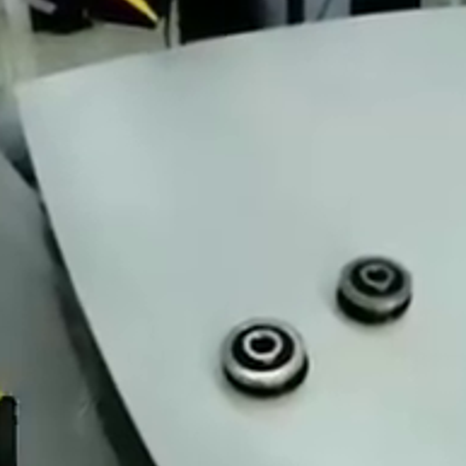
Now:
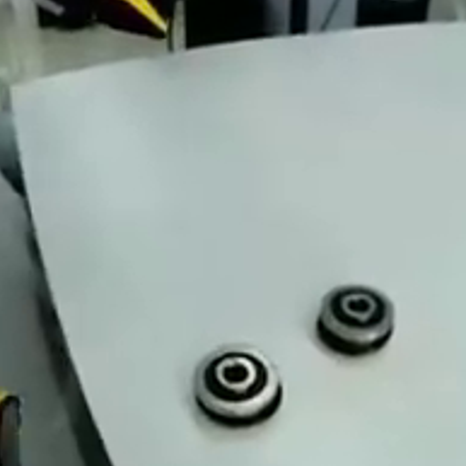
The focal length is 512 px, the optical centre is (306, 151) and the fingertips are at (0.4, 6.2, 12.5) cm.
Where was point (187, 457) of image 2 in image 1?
[218, 429]
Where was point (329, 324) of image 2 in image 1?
[349, 294]
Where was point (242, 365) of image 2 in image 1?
[269, 337]
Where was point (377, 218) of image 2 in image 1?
[386, 195]
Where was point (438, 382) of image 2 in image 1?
[452, 351]
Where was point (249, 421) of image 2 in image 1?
[277, 391]
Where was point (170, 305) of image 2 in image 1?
[190, 285]
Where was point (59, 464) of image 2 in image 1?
[84, 452]
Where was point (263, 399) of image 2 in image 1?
[289, 370]
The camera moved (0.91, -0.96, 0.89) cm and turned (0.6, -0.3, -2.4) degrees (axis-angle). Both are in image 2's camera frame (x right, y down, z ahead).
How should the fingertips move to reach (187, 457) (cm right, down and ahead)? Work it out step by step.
In image 1: (218, 429)
Lens distortion: too large to triangulate
Estimated depth ~ 20.5 cm
Right of the camera ~ -5.6 cm
Down from the camera ~ 14.4 cm
From the fingertips = (right, down, depth) - fingertips = (-5.6, 14.4, 20.5) - (0.4, 6.2, 12.5) = (-6.0, 8.2, 8.0) cm
Would closing now pinch that exact spot? no
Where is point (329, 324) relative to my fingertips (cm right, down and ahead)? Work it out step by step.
In image 1: (349, 294)
Lens distortion: too large to triangulate
Estimated depth ~ 26.6 cm
Right of the camera ~ 1.2 cm
Down from the camera ~ 9.4 cm
From the fingertips = (right, down, depth) - fingertips = (1.2, 9.4, 26.6) - (0.4, 6.2, 12.5) = (0.8, 3.2, 14.1) cm
Would closing now pinch that exact spot? no
